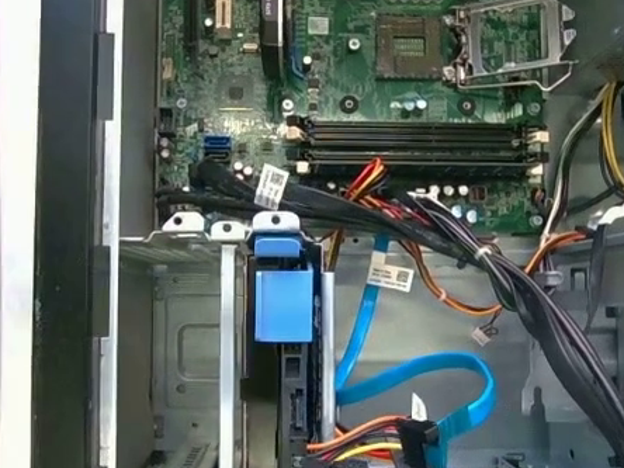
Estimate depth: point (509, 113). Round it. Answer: The depth is 37 centimeters.
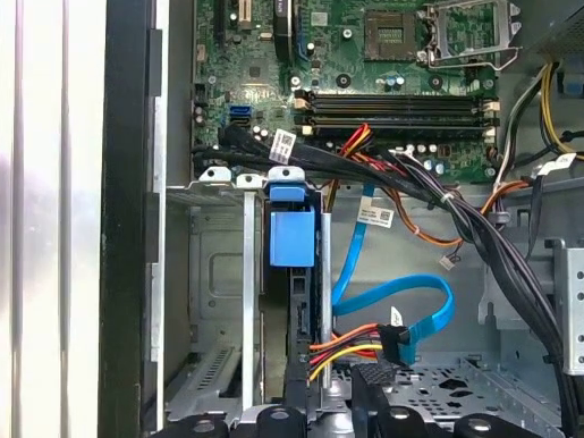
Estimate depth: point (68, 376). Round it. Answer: The depth is 38 centimeters.
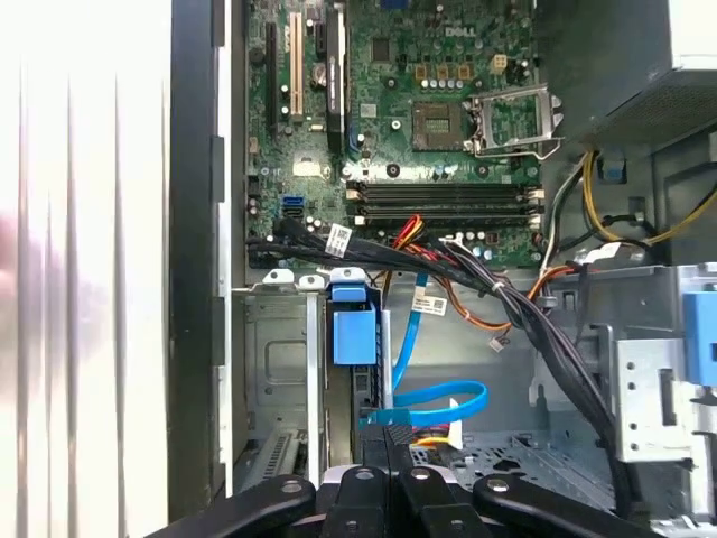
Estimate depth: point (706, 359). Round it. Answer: The depth is 21 centimeters.
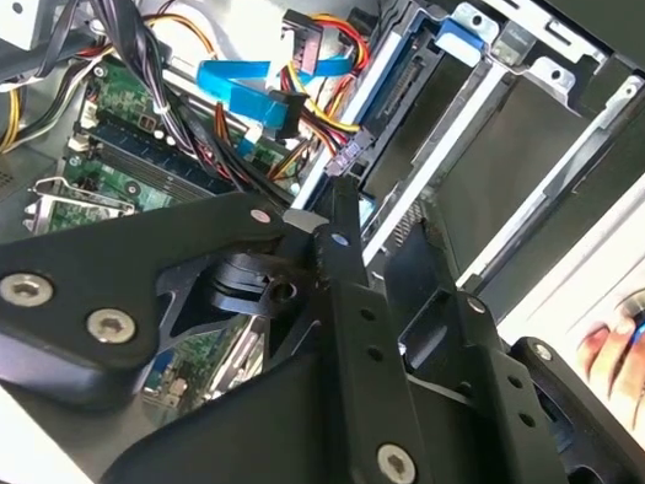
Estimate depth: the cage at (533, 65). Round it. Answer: The depth is 17 centimeters.
